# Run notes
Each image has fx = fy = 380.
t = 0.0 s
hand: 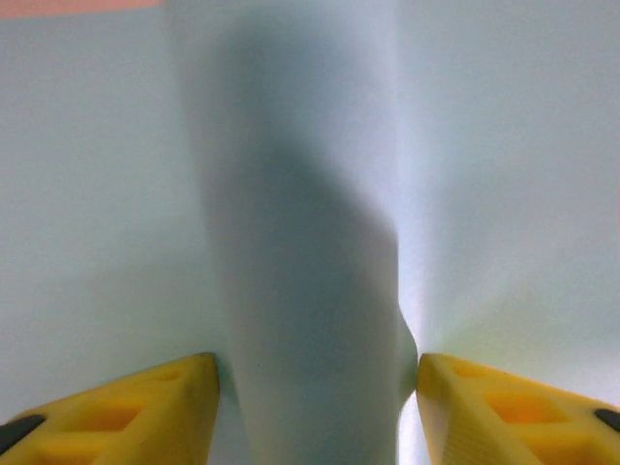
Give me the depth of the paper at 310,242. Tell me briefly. Looks like 7.5 cm.
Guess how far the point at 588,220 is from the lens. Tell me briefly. 8.4 cm, roughly.
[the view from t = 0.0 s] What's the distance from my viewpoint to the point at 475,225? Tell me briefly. 8.4 cm from the camera.
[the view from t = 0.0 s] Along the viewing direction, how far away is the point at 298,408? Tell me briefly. Roughly 8.6 cm.
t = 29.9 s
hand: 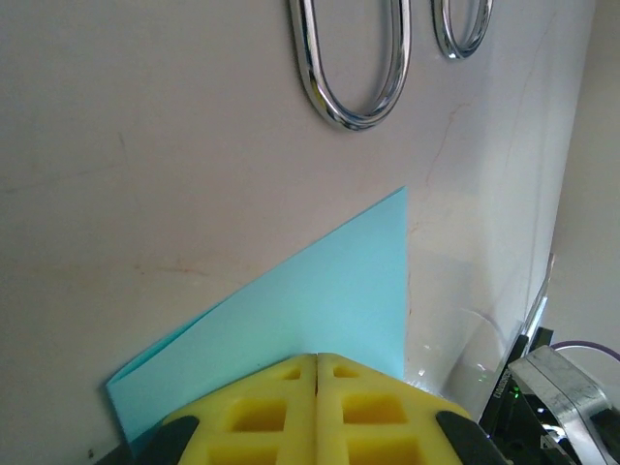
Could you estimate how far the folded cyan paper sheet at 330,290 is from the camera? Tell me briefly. 10.1 cm.
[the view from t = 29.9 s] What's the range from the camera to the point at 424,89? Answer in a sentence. The camera is 12.3 cm from the point at 424,89.
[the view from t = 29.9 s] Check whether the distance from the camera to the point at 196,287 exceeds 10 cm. No.
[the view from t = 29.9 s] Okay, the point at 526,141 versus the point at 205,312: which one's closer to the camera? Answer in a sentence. The point at 205,312 is in front.
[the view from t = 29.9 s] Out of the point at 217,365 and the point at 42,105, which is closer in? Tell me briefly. the point at 42,105
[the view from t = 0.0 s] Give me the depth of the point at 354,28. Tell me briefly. Roughly 6.7 cm.
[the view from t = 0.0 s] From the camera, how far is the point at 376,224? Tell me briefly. Around 7.9 cm.
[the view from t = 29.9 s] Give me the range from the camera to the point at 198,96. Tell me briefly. 6.1 cm.
